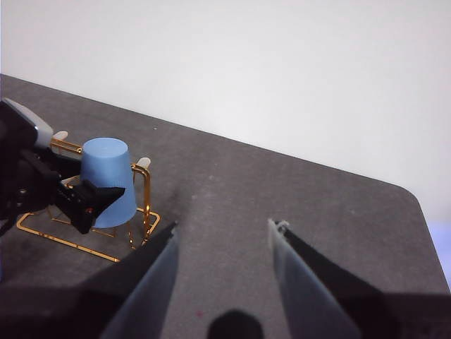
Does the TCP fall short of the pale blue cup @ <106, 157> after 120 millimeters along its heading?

Yes.

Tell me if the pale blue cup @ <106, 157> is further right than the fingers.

No.

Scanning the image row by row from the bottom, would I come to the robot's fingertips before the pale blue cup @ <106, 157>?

Yes.

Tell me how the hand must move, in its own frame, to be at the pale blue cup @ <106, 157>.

Left: 153 millimeters, down: 56 millimeters, forward: 264 millimeters.

